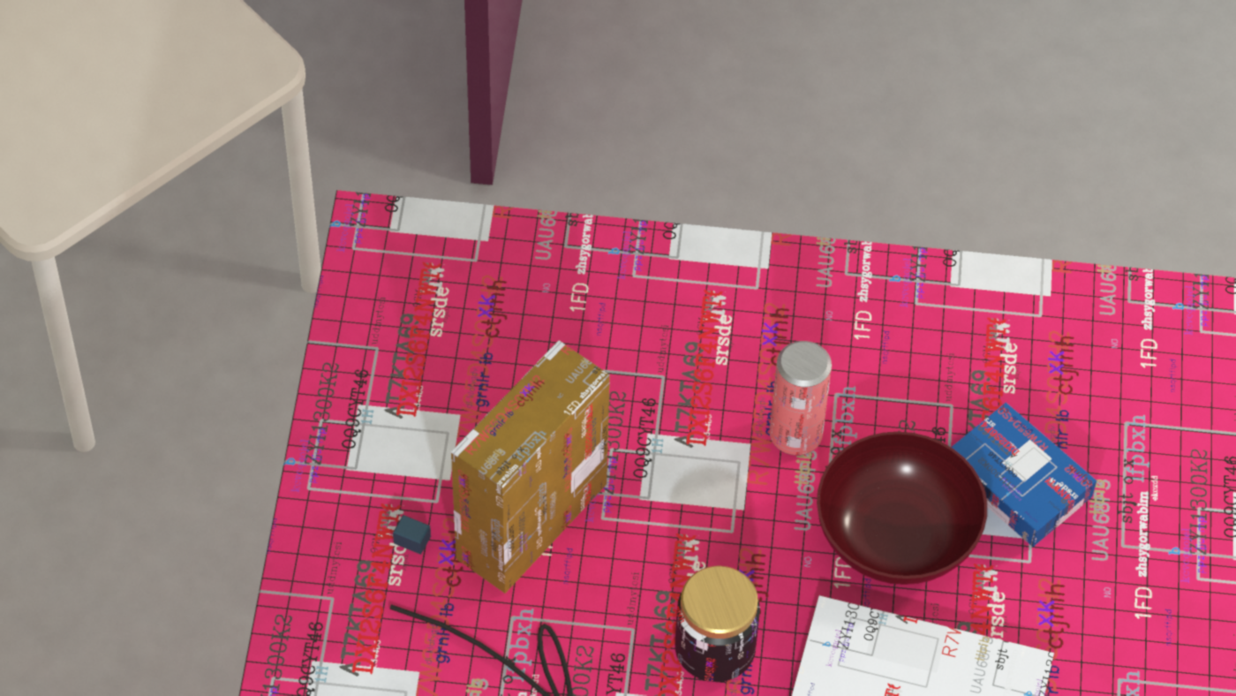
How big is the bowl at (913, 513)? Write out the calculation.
True size ≈ 16.3 cm
Edge pixels: (826, 470), (976, 545)
Size in pixels = √((976 - 826)² + (545 - 470)²) = 168 px
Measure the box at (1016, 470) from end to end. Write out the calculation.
True size ≈ 12.9 cm
Edge pixels: (971, 431), (1067, 516)
Size in pixels = √((1067 - 971)² + (516 - 431)²) = 128 px
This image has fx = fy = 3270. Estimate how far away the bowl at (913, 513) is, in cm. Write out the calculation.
Distance from the camera = focal length × true size / size in pixels = 3270 × 16.3 / 168 = 317.3 cm
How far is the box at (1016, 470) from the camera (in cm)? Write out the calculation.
Distance from the camera = focal length × true size / size in pixels = 3270 × 12.9 / 128 = 329.6 cm
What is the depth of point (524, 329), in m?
3.340
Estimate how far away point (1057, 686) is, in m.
3.124
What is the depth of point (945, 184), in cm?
451.7
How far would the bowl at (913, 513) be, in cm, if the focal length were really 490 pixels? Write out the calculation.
Distance from the camera = focal length × true size / size in pixels = 490 × 16.3 / 168 = 47.5 cm
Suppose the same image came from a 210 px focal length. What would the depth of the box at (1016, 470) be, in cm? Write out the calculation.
Distance from the camera = focal length × true size / size in pixels = 210 × 12.9 / 128 = 21.2 cm
